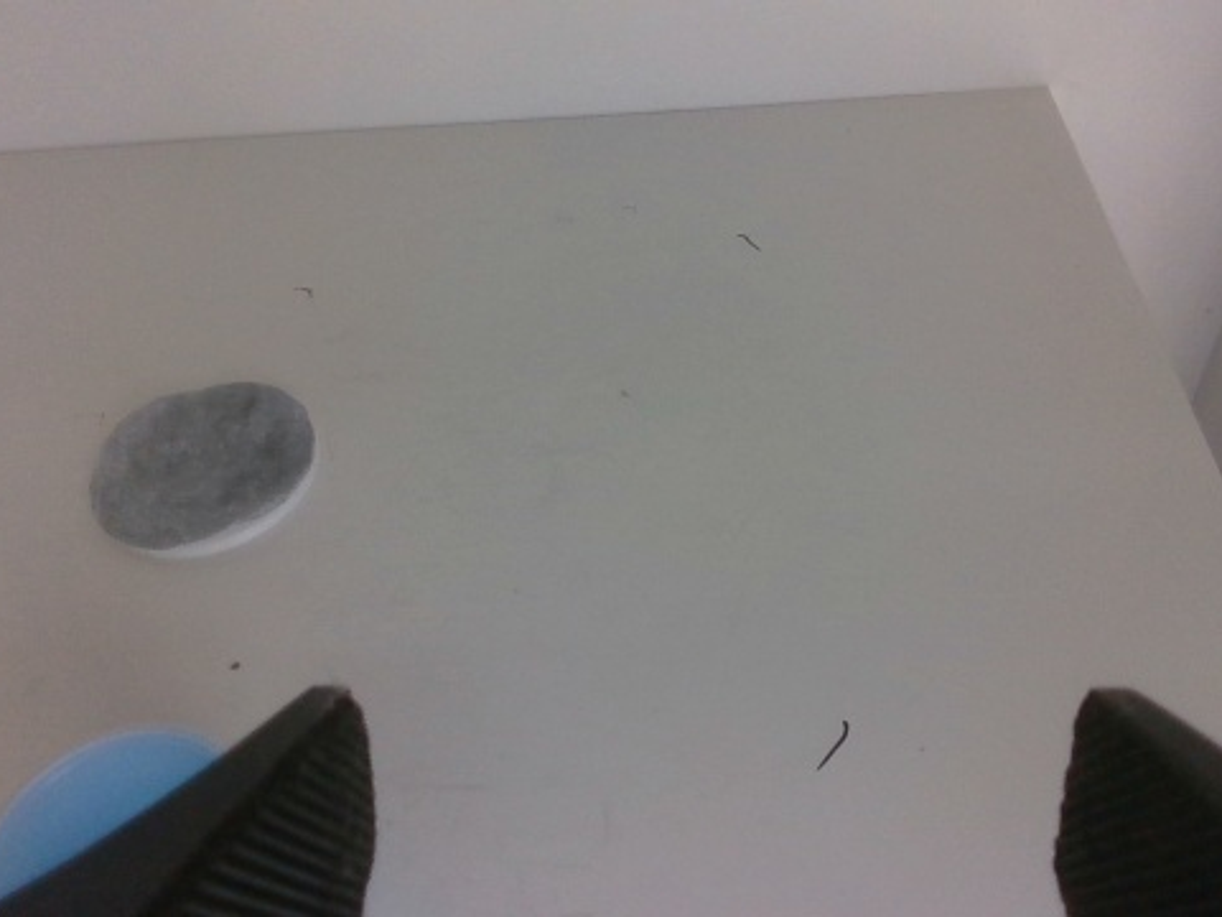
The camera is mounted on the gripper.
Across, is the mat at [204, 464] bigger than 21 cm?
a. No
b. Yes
a

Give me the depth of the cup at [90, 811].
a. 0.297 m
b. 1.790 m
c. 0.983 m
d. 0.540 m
a

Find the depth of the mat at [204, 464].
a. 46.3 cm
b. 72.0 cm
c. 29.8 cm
a

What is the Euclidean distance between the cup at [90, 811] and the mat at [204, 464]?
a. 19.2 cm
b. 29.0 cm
a

